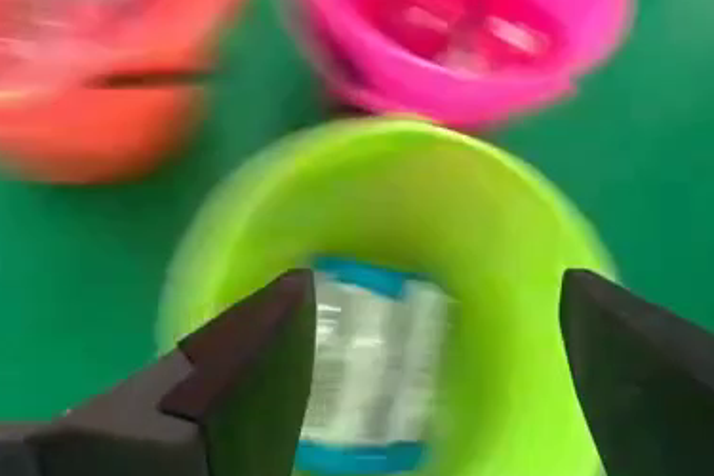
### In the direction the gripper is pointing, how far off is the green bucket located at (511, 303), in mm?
The axial distance from the jaws to the green bucket located at (511, 303) is 132 mm.

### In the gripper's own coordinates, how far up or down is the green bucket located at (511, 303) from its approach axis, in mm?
The gripper's vertical error to the green bucket located at (511, 303), expressed in its own frame, is 77 mm down.

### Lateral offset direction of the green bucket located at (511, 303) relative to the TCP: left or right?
To reach the green bucket located at (511, 303), the hand has to go right.

